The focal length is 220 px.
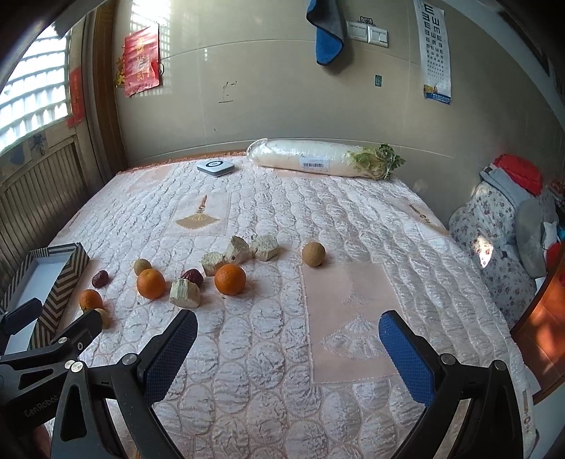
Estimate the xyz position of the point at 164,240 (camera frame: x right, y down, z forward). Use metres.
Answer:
(-0.175, -0.015, 0.284)

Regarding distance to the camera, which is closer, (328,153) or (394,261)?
(394,261)

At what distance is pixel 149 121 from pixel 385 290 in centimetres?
92.0

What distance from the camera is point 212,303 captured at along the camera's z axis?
0.686 feet

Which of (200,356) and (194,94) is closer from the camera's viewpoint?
(200,356)

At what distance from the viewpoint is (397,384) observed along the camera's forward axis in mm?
140

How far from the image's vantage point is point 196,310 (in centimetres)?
20.1

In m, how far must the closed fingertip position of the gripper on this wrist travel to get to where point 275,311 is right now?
0.076

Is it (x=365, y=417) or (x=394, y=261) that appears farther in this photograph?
(x=394, y=261)

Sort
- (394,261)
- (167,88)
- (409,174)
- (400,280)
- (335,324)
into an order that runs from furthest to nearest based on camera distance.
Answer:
(409,174), (167,88), (394,261), (400,280), (335,324)

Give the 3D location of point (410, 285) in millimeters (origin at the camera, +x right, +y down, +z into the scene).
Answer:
(145, 39, 217)

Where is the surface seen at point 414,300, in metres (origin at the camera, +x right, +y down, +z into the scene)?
(0.143, 0.053, 0.203)

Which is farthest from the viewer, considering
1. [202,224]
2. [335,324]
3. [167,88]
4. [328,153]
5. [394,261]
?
[167,88]

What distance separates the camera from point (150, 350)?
0.069 meters

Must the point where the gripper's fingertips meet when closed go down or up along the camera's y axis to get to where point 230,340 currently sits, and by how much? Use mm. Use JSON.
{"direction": "down", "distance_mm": 43}

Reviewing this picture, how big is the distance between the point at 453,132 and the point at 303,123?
0.753 meters

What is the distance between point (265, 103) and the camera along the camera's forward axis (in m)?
0.642

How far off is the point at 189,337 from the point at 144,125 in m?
0.893

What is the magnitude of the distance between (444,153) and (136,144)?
1.385m

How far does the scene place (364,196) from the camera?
14.25 inches

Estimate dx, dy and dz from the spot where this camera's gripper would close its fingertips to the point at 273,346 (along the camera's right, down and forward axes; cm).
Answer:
(-1.0, 4.6, 4.6)

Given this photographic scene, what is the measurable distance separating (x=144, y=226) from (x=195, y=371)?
266 mm

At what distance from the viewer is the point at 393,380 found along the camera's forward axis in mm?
144

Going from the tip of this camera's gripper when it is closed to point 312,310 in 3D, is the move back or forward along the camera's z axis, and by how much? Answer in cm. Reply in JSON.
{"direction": "forward", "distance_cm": 7.4}

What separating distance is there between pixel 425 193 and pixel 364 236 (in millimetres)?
924

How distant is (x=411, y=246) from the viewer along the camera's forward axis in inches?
10.52

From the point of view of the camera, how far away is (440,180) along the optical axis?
34.11 inches
